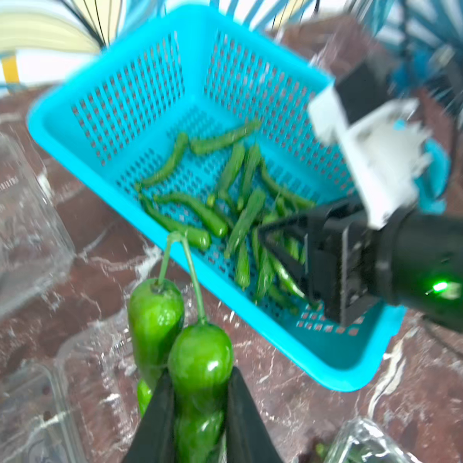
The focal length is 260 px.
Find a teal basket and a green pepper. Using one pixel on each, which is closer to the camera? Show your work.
Teal basket: at (196, 76), depth ≈ 38.0 cm
Green pepper: at (209, 217), depth ≈ 32.3 cm
Compare the depths: 32.3 < 38.0
Answer: green pepper
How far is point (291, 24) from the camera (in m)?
0.514
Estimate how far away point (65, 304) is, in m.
0.281
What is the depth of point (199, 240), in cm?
30.5
